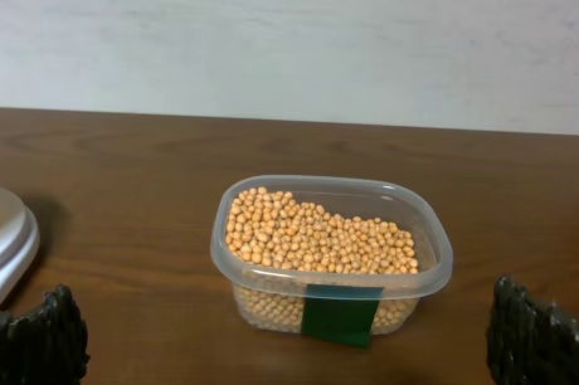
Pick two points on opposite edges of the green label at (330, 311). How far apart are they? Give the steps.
Physical size ≈ 4.6 cm
Edge pixels: (305, 308), (373, 318)
Size in the image = √((373 − 305)² + (318 − 308)²) = 69 px
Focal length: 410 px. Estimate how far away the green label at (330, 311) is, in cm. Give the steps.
Distance from the camera = focal length × physical size ÷ size in the image = 410 × 4.6 ÷ 69 = 27.3 cm
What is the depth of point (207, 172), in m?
0.479
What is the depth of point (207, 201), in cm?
42.7
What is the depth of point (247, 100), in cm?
61.2
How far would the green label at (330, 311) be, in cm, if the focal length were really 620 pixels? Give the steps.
Distance from the camera = focal length × physical size ÷ size in the image = 620 × 4.6 ÷ 69 = 41.3 cm
